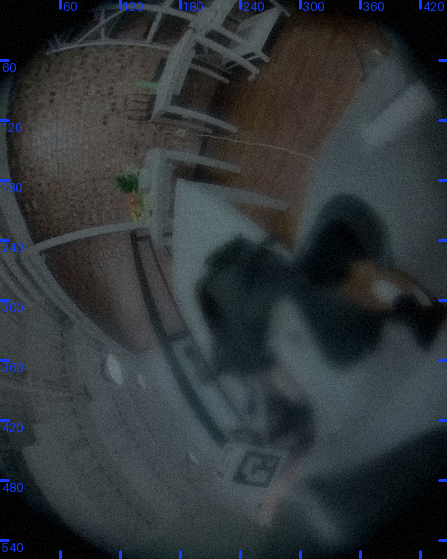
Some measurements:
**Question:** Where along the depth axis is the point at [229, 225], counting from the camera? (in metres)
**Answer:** 0.27 metres.

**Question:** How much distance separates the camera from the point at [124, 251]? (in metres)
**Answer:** 1.70 metres.

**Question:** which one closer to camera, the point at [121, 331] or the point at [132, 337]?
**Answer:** The point at [121, 331].

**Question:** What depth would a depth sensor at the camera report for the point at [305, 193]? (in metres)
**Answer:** 0.71 metres.

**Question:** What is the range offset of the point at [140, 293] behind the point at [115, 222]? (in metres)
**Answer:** 1.15 metres.

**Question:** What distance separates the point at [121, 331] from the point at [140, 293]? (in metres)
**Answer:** 1.67 metres.

